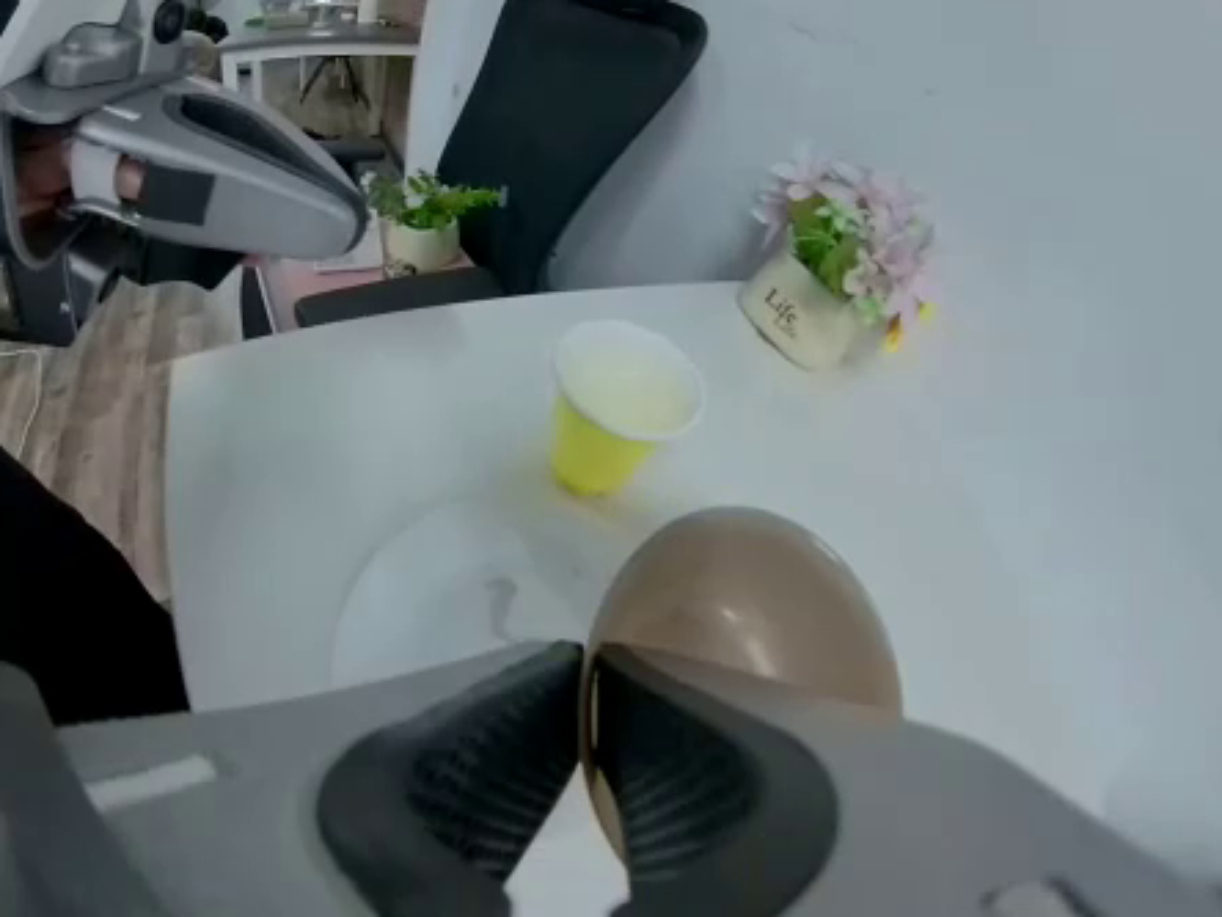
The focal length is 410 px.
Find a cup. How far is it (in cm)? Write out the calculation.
Pixel: (628, 389)
Endpoints: (555, 406), (701, 410)
Size in the image = sqrt((701 - 555)^2 + (410 - 406)^2) = 146 px
Physical size: about 6.8 cm
Depth = focal length * physical size / size in the image = 410 * 6.8 / 146 = 19.1 cm
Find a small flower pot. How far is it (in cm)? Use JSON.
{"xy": [813, 326], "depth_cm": 36.2}
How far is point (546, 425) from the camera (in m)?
0.25
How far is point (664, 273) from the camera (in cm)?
64.1
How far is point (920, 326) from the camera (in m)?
0.36
